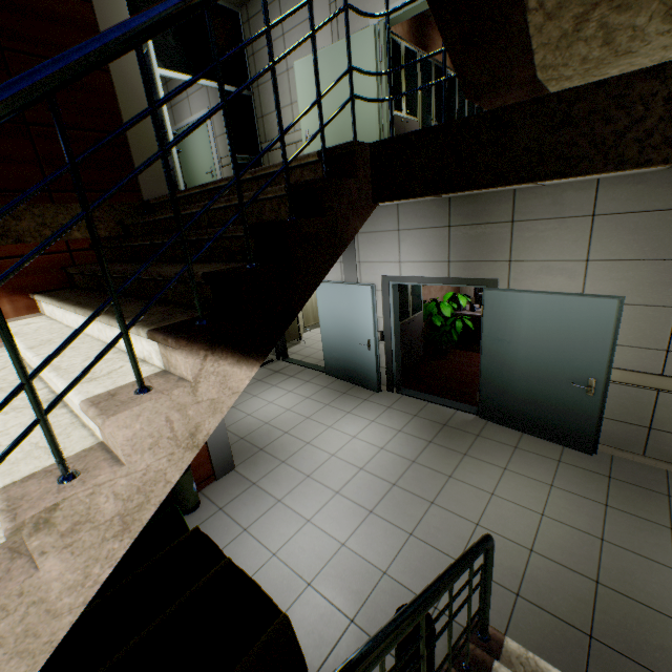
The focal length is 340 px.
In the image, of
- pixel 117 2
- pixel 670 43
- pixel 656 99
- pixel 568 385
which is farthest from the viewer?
pixel 568 385

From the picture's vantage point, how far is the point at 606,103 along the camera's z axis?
1.17m

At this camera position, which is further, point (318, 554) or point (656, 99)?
point (318, 554)

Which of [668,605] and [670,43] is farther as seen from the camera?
[668,605]

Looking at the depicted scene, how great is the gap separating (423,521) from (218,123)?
8200 mm

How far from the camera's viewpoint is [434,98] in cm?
624

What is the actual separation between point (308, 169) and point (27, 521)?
192 centimetres

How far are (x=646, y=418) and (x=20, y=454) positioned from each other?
5.54 meters

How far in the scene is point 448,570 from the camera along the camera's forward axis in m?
1.57

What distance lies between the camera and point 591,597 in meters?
2.77

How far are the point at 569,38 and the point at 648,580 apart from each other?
158 inches

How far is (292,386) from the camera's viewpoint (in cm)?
693

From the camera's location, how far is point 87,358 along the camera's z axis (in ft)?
5.23

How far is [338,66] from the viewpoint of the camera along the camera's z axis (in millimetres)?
4910

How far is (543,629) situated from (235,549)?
2805 mm

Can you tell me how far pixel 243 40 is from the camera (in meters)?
6.03

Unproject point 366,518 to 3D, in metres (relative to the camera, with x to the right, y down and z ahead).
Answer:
(0.34, 2.02, 3.72)

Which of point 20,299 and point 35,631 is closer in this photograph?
point 35,631

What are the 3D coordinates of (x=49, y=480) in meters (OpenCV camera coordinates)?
(-0.89, 0.45, 1.05)

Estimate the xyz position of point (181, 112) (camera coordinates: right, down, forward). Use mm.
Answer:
(-3648, -5255, 7914)

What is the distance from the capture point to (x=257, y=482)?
174 inches

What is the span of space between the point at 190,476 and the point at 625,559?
445 centimetres

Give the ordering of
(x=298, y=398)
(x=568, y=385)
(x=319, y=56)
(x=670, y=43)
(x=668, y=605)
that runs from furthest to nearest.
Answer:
1. (x=298, y=398)
2. (x=319, y=56)
3. (x=568, y=385)
4. (x=668, y=605)
5. (x=670, y=43)
